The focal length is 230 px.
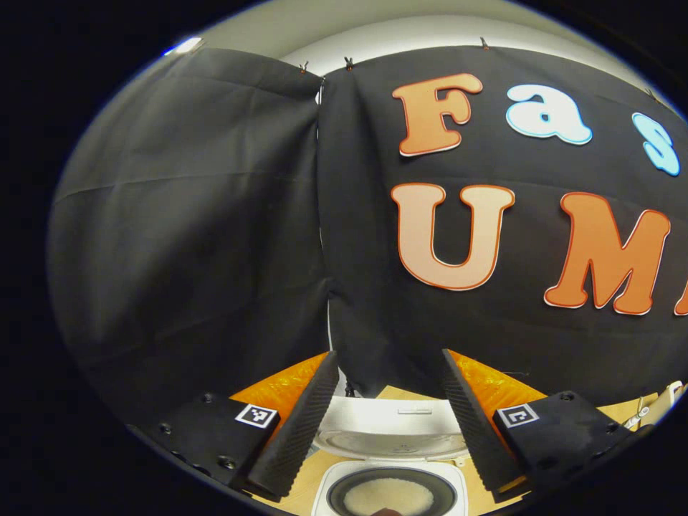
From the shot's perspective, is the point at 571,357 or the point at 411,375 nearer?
the point at 571,357

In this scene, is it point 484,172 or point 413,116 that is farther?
point 413,116

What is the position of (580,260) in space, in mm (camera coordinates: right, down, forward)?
(528, 5, 310)

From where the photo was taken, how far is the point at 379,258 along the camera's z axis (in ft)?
2.438

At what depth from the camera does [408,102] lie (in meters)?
0.562

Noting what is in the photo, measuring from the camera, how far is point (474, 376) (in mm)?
92

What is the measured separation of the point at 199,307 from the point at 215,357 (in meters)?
0.169

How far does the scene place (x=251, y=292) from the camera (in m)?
0.615

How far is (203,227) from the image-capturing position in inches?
18.81

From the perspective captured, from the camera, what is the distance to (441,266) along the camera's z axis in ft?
1.885

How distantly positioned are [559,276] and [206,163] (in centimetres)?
91.2

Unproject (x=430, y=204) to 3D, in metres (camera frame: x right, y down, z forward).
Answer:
(0.229, -0.166, 0.573)

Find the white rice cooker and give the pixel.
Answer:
[390,473]

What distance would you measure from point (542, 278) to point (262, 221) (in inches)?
29.73

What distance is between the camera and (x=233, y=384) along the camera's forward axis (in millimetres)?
547

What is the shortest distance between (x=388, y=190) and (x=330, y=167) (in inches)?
10.44

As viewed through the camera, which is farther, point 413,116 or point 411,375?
point 411,375

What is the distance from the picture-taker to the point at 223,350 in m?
0.534
